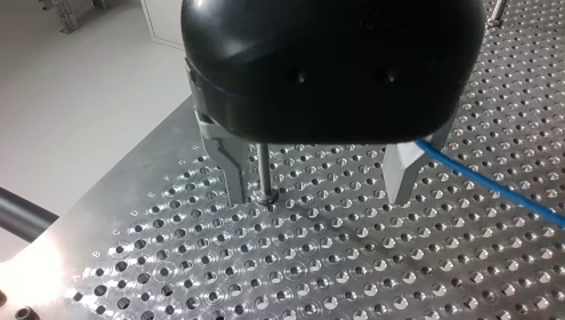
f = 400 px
* **estimated depth of the spot at (107, 156):** 133 cm.
* **depth diff the spot at (537, 151) - the spot at (511, 223):** 5 cm.
* **the spot at (119, 67) distance to camera:** 165 cm.
* **distance from the spot at (73, 30) to the spot at (119, 67):** 42 cm.
* **the spot at (428, 220) observed depth:** 31 cm.
